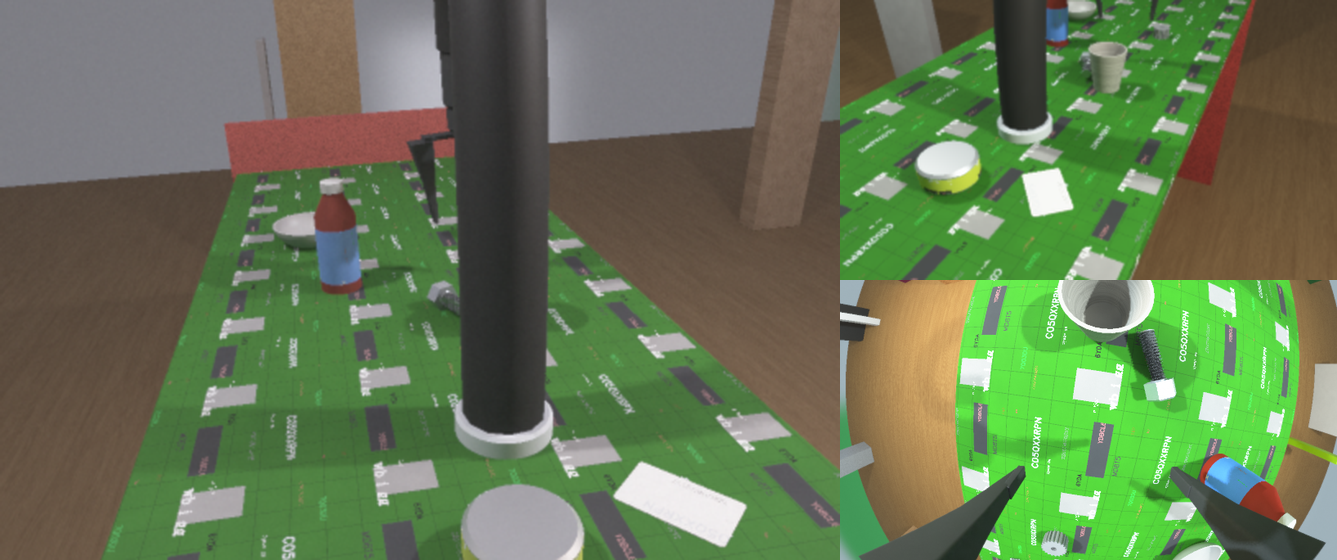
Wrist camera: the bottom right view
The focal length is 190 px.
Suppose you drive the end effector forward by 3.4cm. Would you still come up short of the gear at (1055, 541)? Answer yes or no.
yes

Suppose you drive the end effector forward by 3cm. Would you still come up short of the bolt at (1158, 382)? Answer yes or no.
yes

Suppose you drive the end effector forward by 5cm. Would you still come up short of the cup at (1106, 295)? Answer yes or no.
yes

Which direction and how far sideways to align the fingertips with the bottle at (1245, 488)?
right: 0.16m

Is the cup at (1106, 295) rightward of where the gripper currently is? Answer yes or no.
yes

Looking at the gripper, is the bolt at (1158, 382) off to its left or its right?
right

